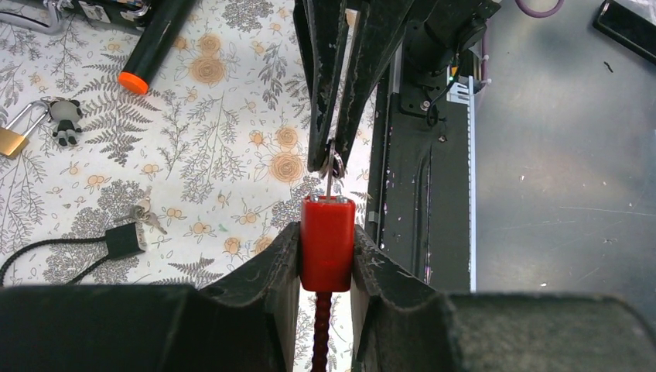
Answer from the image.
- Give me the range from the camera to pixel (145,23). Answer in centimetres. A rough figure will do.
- Estimated at 43 centimetres.
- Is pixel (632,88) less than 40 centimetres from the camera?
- no
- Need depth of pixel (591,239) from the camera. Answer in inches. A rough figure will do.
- Somewhere near 19 inches.
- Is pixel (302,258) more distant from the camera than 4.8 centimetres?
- yes
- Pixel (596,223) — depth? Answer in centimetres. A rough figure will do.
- It's 48 centimetres away.
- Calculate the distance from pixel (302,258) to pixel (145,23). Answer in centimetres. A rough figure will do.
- I'd say 45 centimetres.
